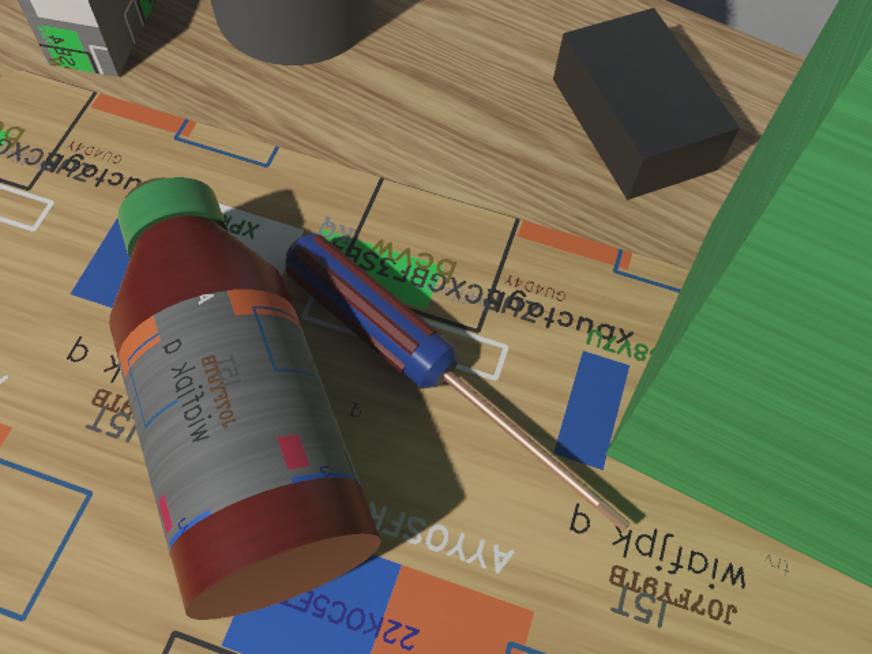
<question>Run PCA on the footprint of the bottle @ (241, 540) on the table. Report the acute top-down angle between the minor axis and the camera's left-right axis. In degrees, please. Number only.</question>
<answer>26</answer>
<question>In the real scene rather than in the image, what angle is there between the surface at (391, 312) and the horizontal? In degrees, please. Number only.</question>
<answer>8</answer>
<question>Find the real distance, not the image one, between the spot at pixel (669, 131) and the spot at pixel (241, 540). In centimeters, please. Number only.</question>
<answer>19</answer>
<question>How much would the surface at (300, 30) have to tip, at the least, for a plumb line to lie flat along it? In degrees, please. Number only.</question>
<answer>2</answer>
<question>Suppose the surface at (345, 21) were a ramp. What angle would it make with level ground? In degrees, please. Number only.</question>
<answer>88</answer>
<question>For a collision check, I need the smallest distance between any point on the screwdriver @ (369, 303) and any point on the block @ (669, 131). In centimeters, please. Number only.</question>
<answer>9</answer>
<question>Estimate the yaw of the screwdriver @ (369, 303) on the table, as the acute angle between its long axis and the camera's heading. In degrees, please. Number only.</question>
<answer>52</answer>
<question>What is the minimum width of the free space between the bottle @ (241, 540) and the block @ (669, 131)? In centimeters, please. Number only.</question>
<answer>13</answer>
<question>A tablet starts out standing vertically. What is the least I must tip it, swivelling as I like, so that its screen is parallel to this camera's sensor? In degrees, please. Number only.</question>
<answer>63</answer>
